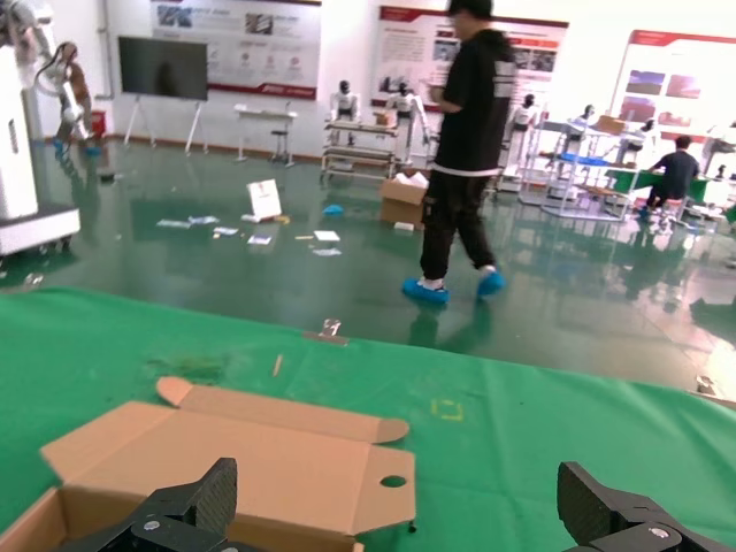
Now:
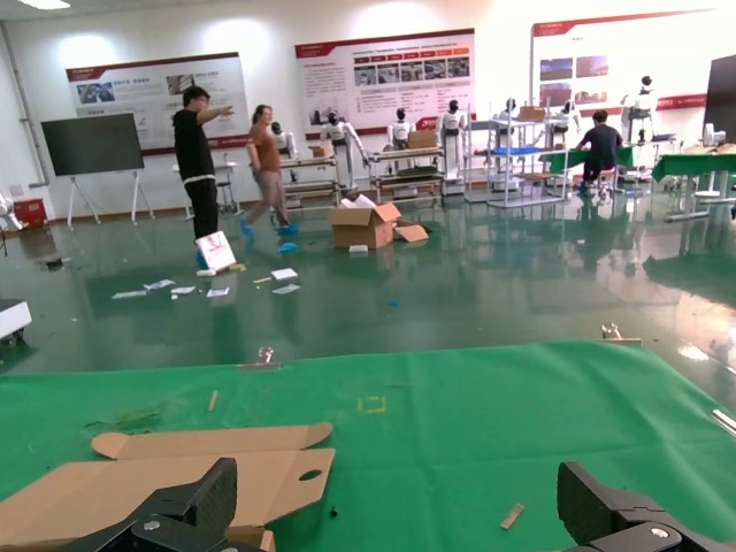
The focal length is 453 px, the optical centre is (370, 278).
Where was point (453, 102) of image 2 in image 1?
[529, 97]
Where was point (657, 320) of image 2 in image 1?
[700, 367]
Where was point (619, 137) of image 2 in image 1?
[696, 168]
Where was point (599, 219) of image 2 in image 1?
[653, 248]
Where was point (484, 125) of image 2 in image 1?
[557, 127]
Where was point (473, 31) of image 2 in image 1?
[567, 25]
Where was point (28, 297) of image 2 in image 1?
[79, 205]
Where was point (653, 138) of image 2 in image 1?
[732, 176]
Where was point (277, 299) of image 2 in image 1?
[316, 260]
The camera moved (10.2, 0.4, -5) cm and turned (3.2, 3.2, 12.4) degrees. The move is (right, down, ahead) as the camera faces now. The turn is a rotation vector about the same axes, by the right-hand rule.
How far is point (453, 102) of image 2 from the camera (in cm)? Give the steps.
Match in image 1: (529, 97)
Lens distortion: small
With the camera's turn undone = (529, 97) rotated by (-3.2, -3.2, -12.4) degrees = (460, 102)
Disparity in x = 460 - 453 = 7 px, too small to triangulate
Estimated depth ≈ 694.5 cm
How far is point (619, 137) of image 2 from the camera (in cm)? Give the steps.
Match in image 1: (696, 168)
Lens distortion: small
With the camera's turn undone = (696, 168) rotated by (-3.2, -3.2, -12.4) degrees = (628, 137)
Disparity in x = 628 - 619 = 9 px, too small to triangulate
Estimated depth ≈ 578.1 cm
